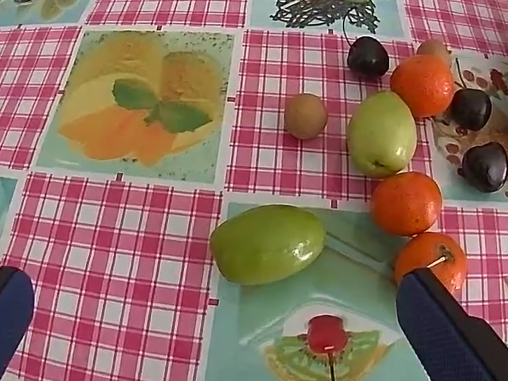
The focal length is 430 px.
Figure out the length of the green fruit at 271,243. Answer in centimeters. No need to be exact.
~5 cm
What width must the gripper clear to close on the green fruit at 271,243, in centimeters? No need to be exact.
~4 cm
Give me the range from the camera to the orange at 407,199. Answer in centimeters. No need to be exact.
~20 cm
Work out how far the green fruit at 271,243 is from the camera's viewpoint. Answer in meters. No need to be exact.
~0.19 m
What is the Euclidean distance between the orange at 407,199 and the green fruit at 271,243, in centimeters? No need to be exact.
~7 cm
